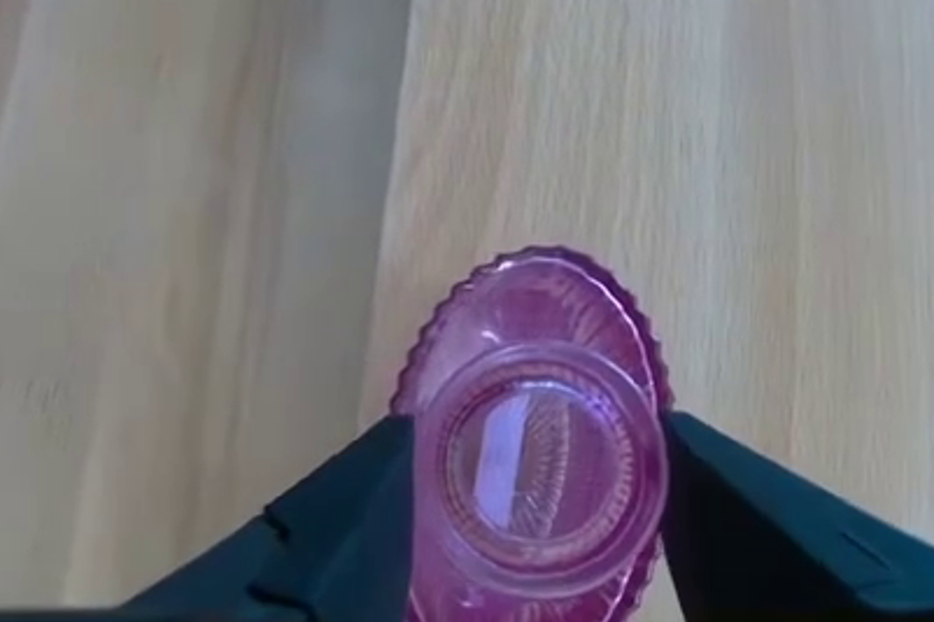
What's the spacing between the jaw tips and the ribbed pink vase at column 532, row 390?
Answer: The fingertips are 0.3in from the ribbed pink vase at column 532, row 390.
